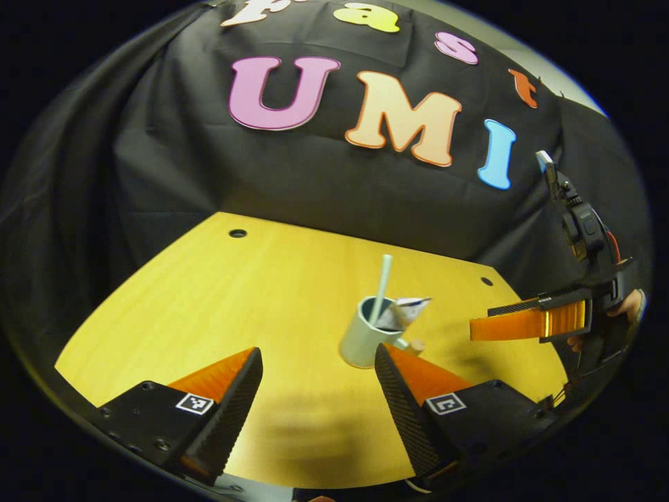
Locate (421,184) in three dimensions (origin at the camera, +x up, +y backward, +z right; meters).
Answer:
(0.234, -0.626, 0.272)

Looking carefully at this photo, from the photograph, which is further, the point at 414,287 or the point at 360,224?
the point at 360,224

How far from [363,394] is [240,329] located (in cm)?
21.9

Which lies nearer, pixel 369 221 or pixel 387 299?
pixel 387 299

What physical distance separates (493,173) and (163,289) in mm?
987

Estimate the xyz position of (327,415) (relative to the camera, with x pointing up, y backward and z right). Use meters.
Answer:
(-0.240, -0.213, -0.005)

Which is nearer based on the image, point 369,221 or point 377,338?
point 377,338

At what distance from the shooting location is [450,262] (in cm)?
74.3

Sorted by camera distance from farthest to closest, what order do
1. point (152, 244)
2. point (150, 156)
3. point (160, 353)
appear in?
point (152, 244), point (150, 156), point (160, 353)

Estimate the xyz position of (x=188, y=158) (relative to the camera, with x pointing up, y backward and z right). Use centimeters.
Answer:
(33.4, -53.2, -45.0)

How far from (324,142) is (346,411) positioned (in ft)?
2.220

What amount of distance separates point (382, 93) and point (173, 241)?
85.6 centimetres

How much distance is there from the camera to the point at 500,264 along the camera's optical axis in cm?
77.0

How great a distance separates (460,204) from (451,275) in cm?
27.1

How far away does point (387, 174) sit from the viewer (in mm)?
613

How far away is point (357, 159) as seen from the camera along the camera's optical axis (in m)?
0.587

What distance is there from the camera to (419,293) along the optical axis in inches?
20.56

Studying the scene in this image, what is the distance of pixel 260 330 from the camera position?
0.321 m

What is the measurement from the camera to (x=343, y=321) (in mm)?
386

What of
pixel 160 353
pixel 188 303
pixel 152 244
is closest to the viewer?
pixel 160 353

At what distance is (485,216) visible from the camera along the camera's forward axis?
67.7cm

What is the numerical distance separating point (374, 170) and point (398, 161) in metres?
0.079

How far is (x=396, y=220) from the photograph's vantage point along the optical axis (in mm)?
695
